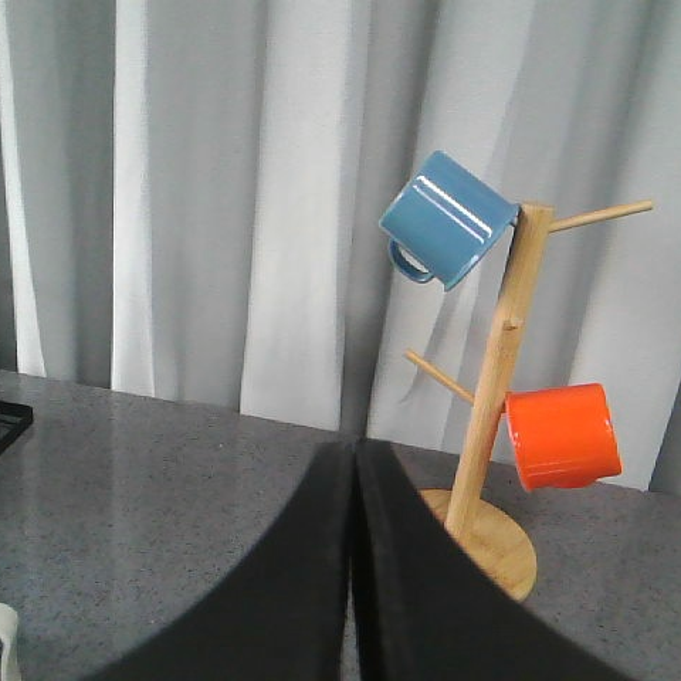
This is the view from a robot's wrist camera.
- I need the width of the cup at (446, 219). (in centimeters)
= 6.6
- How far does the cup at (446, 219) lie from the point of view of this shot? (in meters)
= 0.441
